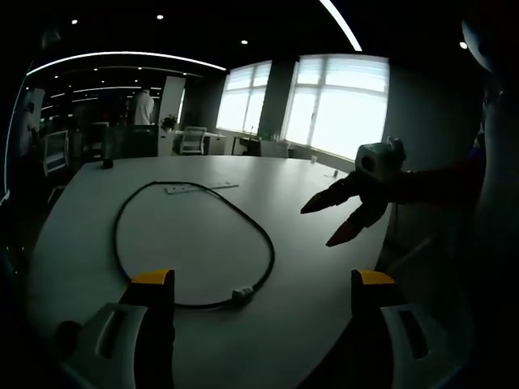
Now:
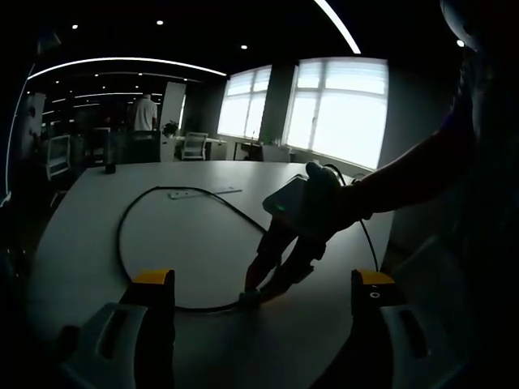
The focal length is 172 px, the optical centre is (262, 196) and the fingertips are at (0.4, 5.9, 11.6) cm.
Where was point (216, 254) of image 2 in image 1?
[212, 249]
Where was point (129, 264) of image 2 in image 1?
[126, 260]
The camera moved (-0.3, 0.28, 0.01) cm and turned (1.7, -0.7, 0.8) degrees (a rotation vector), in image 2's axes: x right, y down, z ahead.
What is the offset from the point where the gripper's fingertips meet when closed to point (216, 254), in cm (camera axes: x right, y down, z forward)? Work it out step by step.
Same point in image 1: (212, 249)
Lens distortion: small
Corrected for the turn = (212, 249) rotated by (-1.7, 0.7, -0.8) degrees = (215, 255)
Parallax in x = 215 - 216 = -1 px, too small to triangulate
Depth ≈ 31.7 cm
Right of the camera ≈ -9.1 cm
Down from the camera ≈ 11.4 cm
Offset = (right, down, depth) - fingertips = (-9.1, 11.4, 31.7) - (0.4, 5.9, 11.6) = (-9.5, 5.5, 20.1) cm
Is that point where the fingertips would close? no
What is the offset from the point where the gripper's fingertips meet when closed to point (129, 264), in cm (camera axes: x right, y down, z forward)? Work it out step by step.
Same point in image 1: (126, 260)
Lens distortion: too large to triangulate
Depth ≈ 22.0 cm
Right of the camera ≈ -23.7 cm
Down from the camera ≈ 12.2 cm
Offset = (right, down, depth) - fingertips = (-23.7, 12.2, 22.0) - (0.4, 5.9, 11.6) = (-24.1, 6.3, 10.4) cm
Is that point where the fingertips would close? no
